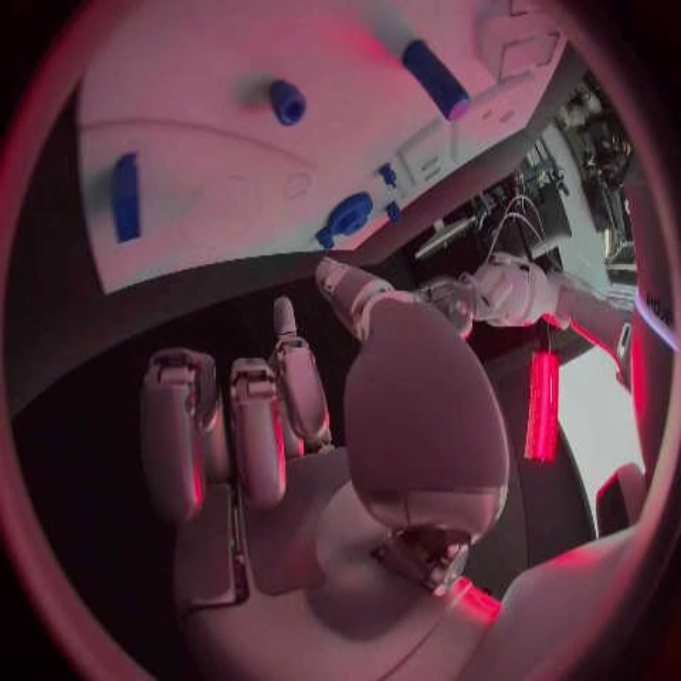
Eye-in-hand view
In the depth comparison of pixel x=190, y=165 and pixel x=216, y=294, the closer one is pixel x=190, y=165.
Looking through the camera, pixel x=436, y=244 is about 144.0 cm away.
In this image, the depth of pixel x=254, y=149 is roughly 8.0 cm.
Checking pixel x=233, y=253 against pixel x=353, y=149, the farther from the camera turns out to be pixel x=233, y=253.
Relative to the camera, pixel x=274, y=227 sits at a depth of 16.8 cm.
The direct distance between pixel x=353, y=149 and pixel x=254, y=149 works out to 8.2 cm.
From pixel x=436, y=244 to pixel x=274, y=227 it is 167.7 cm.
